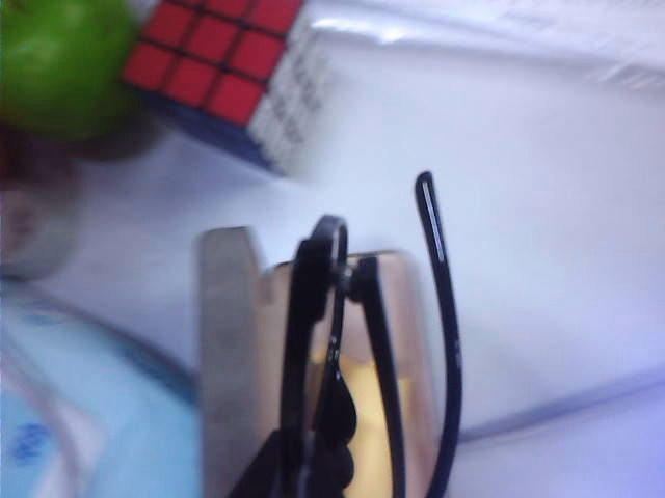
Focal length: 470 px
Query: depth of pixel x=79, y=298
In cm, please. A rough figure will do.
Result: 23 centimetres
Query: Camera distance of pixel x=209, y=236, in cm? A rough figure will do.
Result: 14 centimetres
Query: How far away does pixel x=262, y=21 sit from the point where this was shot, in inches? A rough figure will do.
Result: 7 inches
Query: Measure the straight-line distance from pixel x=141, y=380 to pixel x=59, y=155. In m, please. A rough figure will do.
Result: 0.13 metres
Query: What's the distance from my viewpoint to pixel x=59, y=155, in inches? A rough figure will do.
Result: 10 inches
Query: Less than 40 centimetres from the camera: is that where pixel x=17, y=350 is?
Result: yes
